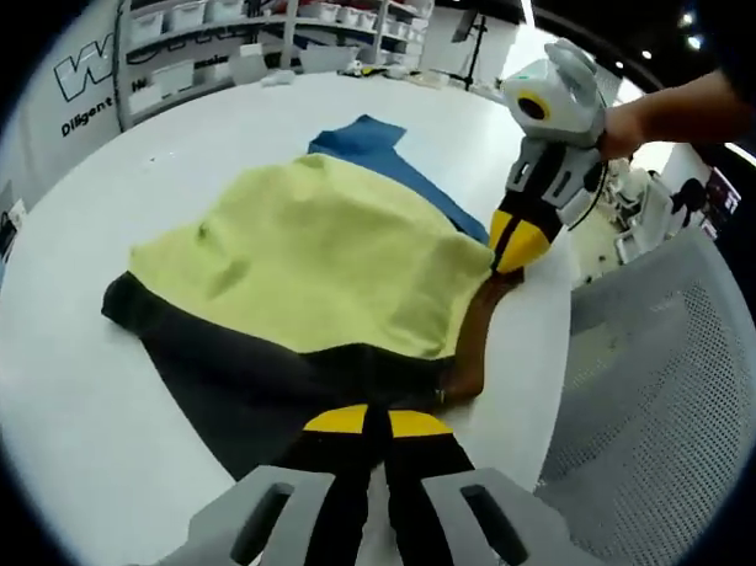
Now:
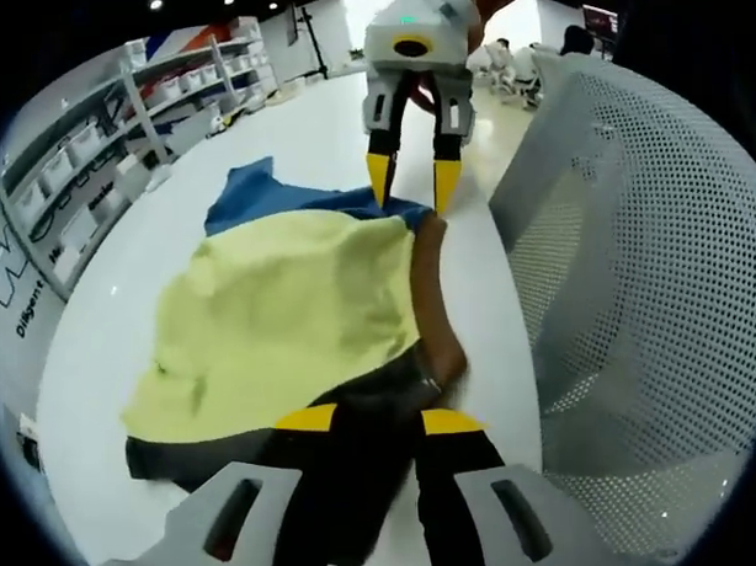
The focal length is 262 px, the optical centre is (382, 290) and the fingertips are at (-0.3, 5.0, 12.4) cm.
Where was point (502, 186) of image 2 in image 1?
[585, 287]
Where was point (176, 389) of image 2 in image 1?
[208, 260]
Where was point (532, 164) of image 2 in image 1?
[617, 287]
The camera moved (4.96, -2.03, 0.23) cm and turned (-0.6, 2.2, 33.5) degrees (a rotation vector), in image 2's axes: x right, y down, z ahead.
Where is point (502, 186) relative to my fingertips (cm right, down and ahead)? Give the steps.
Match in image 1: (585, 287)
Lens distortion: too large to triangulate
Depth by eye ≈ 20.5 cm
Right of the camera ≈ 10.9 cm
Down from the camera ≈ -9.4 cm
Offset = (right, down, depth) − fingertips = (10.9, -9.4, 20.5) − (-0.3, 5.0, 12.4) = (11.2, -14.4, 8.1) cm
If I closed now, would that point be between the fingertips? no
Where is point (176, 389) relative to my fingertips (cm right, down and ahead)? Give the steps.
Match in image 1: (208, 260)
Lens distortion: too large to triangulate
Depth by eye ≈ 14.7 cm
Right of the camera ≈ -16.1 cm
Down from the camera ≈ 7.8 cm
Offset = (right, down, depth) − fingertips = (-16.1, 7.8, 14.7) − (-0.3, 5.0, 12.4) = (-15.8, 2.8, 2.3) cm
If I closed now, would that point be between the fingertips? no
